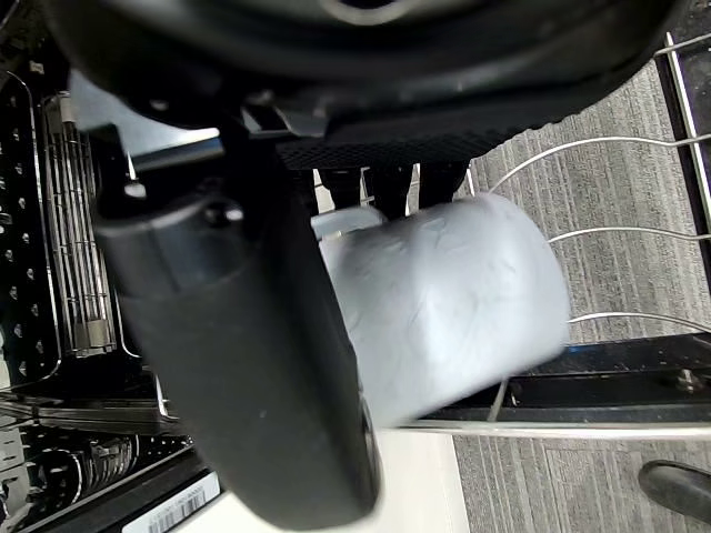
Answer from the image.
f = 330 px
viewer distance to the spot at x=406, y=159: 8.0 cm
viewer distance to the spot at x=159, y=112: 4.7 cm
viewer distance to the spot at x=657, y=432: 10.0 cm
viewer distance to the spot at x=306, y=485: 6.9 cm
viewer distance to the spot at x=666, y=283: 55.0 cm
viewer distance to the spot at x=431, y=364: 9.4 cm
